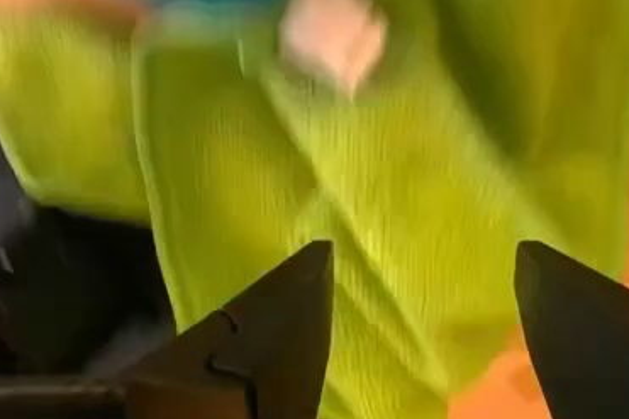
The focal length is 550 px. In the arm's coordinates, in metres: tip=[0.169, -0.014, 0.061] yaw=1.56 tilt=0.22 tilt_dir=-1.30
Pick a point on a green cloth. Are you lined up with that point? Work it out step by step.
Green cloth: pixel (412, 153)
Where the gripper would land: (460, 166)
Gap right in the image ~ -0.013 m
Gap up in the image ~ 0.004 m
Image right, in the arm's axes = (cos(yaw), sin(yaw)) = (cos(1.56), sin(1.56)) = (0.011, 1.000)
Image up, in the arm's axes = (-sin(yaw), cos(yaw)) = (-1.000, 0.011)
Move = gap right * image right + gap up * image up = -0.013 * (0.011, 1.000) + 0.004 * (-1.000, 0.011) = (-0.004, -0.013) m
New position = tip + move = (0.169, -0.014) + (-0.004, -0.013) = (0.165, -0.027) m
Distance to move = sqrt((-0.004)**2 + (-0.013)**2) = 0.014 m
Lined up (within 0.02 m)? 0.014 < 0.02, so yes
